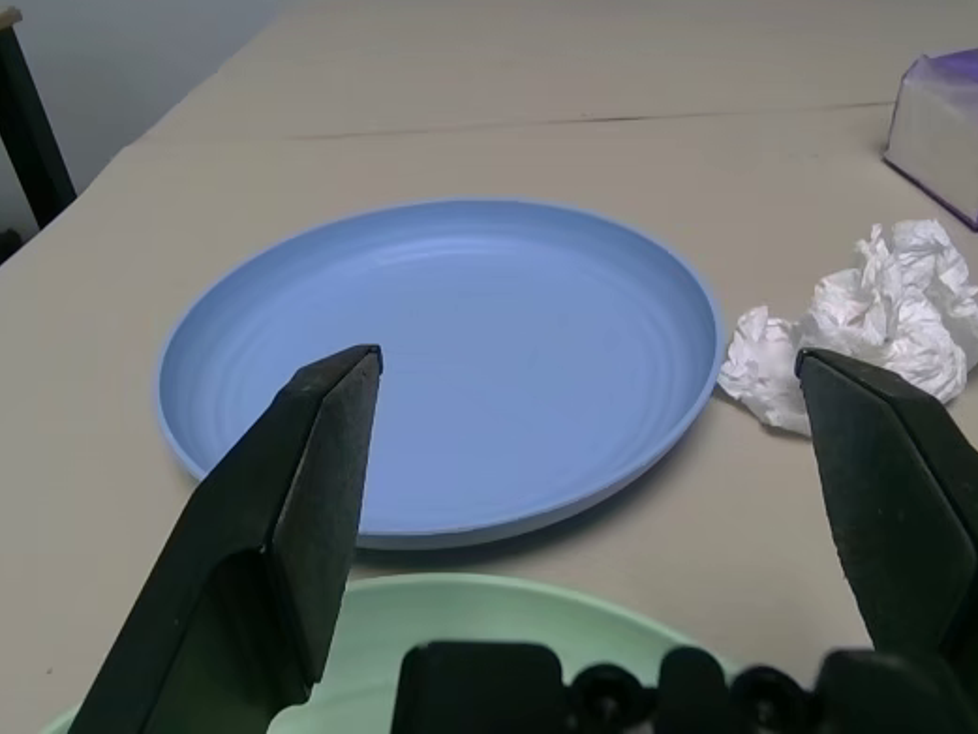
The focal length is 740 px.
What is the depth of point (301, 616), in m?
0.083
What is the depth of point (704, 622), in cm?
18.2
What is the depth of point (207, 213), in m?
0.412
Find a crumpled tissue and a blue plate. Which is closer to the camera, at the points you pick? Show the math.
Crumpled tissue: pixel (864, 331), depth: about 22.8 cm
Blue plate: pixel (445, 368), depth: about 26.7 cm
Depths: 22.8 < 26.7
Closer: crumpled tissue
